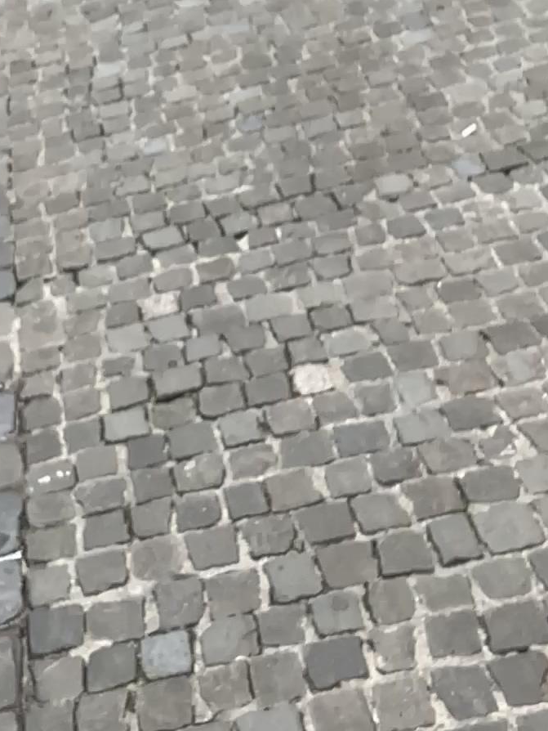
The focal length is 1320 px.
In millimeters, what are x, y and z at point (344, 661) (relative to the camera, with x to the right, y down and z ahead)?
(107, 453, 2064)

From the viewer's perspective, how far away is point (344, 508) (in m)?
2.34

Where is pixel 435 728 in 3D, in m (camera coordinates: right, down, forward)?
(0.23, 0.52, 1.93)

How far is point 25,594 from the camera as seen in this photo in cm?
228

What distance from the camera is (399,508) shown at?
2.31 m

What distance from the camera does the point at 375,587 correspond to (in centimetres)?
218

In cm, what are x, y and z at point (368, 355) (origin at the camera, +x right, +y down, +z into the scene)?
(19, -2, 269)

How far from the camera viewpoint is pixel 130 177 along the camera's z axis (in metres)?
3.52

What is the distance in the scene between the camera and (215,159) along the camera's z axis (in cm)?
352

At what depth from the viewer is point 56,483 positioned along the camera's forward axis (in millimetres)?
2499

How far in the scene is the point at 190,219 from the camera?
3262 millimetres

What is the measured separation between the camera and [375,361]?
8.75 feet
